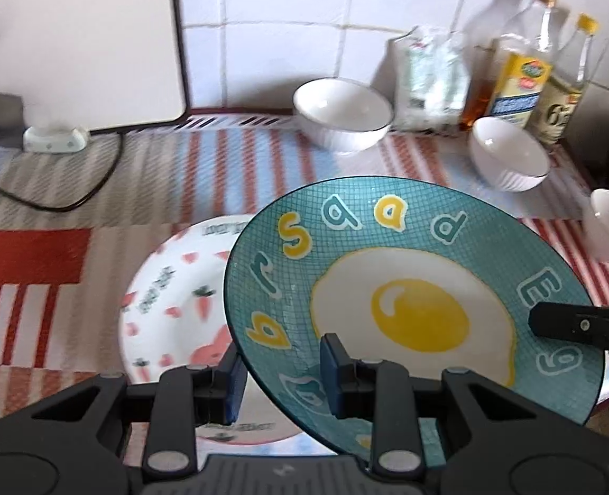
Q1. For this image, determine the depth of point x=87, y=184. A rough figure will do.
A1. 412 mm

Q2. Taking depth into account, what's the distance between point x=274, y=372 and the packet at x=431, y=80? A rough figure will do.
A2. 463 mm

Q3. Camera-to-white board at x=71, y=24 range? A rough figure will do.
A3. 342 mm

